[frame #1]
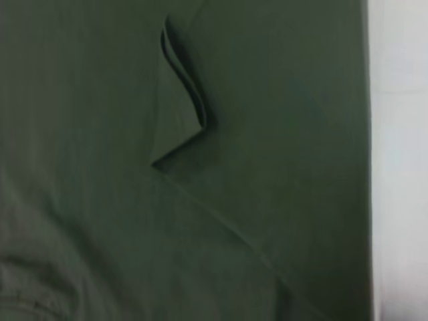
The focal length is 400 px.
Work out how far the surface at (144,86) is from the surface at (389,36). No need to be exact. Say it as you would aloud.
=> one hundred fifty-four millimetres
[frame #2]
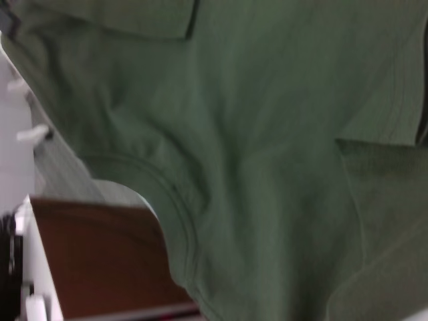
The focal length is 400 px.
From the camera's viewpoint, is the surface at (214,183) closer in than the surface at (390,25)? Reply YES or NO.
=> NO
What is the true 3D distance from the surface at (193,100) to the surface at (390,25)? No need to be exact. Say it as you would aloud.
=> one hundred fifty-four millimetres
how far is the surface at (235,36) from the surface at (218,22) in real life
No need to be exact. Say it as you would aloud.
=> twenty-five millimetres
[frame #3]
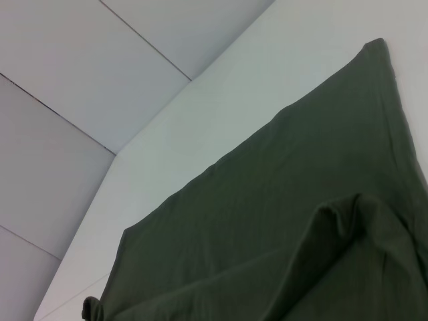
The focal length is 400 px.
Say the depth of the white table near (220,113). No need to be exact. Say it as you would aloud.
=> seven hundred thirty millimetres
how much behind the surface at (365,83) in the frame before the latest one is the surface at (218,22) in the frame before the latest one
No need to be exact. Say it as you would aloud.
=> seventy-eight millimetres
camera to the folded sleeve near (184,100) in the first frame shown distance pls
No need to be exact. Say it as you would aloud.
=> two hundred fifty-eight millimetres
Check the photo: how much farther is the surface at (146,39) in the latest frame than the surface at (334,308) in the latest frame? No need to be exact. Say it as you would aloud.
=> seven hundred fifty-four millimetres
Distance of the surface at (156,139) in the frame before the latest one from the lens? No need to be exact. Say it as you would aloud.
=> three hundred forty-four millimetres
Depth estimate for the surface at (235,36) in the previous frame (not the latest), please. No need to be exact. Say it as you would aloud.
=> three hundred five millimetres
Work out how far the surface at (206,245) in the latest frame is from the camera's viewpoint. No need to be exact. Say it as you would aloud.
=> four hundred seventy-two millimetres
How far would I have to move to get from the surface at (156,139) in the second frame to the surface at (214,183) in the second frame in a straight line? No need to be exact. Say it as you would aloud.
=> seventy-one millimetres
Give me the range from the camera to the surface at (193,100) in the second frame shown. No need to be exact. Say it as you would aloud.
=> three hundred twenty-nine millimetres
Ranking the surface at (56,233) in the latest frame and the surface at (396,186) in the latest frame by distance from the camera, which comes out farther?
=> the surface at (56,233) in the latest frame
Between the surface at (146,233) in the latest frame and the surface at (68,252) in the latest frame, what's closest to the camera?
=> the surface at (146,233) in the latest frame
